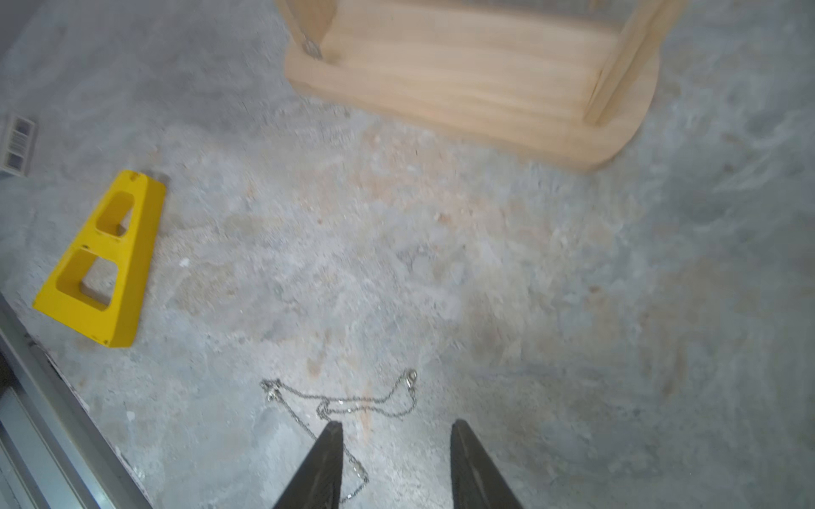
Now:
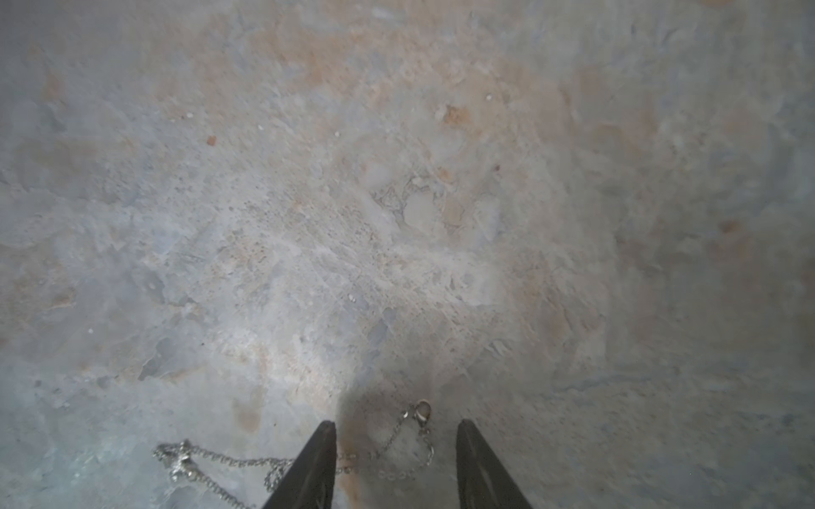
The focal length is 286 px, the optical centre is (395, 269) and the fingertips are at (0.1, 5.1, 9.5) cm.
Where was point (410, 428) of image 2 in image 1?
[403, 387]
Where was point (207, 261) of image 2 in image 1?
[307, 280]
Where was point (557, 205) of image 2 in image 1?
[495, 268]
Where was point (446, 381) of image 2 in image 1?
[427, 361]
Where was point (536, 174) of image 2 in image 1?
[485, 251]
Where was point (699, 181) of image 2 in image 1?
[576, 262]
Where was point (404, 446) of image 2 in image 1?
[398, 398]
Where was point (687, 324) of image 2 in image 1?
[570, 344]
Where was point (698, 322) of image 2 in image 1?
[577, 343]
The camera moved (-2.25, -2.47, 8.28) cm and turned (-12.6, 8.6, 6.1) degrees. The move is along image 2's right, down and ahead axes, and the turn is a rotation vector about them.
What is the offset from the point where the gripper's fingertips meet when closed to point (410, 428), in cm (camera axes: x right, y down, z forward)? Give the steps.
Same point in image 1: (403, 387)
Lens distortion: small
With the camera's turn undone = (403, 387) rotated by (12.6, -8.6, -6.1) degrees = (369, 320)
Parallax in y = 320 − 428 = -108 px
Pixels from centre = 320 − 269 = 51 px
Depth = (focal length × move down − pixels from centre × move ahead) ÷ parallax = (286 × (-2.47) − 51 × 8.28) ÷ (-108) = (-706.42 − 422.28) ÷ (-108) = -1128.7 ÷ (-108) = 10.5 cm
Right of the camera ≈ 0.6 cm
Down from the camera ≈ 5.5 cm
From the fingertips = (right, down, depth) − fingertips = (0.6, 5.5, 10.5) − (0.1, 5.1, 9.5) = (0.5, 0.4, 1.0) cm
Is that point where the fingertips would close? maybe
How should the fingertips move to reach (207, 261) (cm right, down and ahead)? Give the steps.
Same point in image 1: (307, 280)
Lens distortion: small
With the camera's turn undone = (307, 280) rotated by (12.6, -8.6, -6.1) degrees = (254, 228)
Parallax in x = 254 − 207 = 47 px
Pixels from centre = 254 − 395 = -141 px
Depth = (focal length × move right − pixels from centre × move ahead) ÷ parallax = (286 × (-2.25) − (-141) × 8.28) ÷ 47 = (-643.5 − (-1167.48)) ÷ 47 = 523.98 ÷ 47 = 11.1 cm
Right of the camera = (x − centre x) × depth ÷ focal length = (207 − 395) × 11.1 ÷ 286 = -7.3 cm
Down from the camera = (y − centre y) × depth ÷ focal length = (261 − 269) × 11.1 ÷ 286 = -0.3 cm
From the fingertips = (right, down, depth) − fingertips = (-7.3, -0.3, 11.1) − (0.1, 5.1, 9.5) = (-7.4, -5.4, 1.6) cm
Is that point where the fingertips would close? no
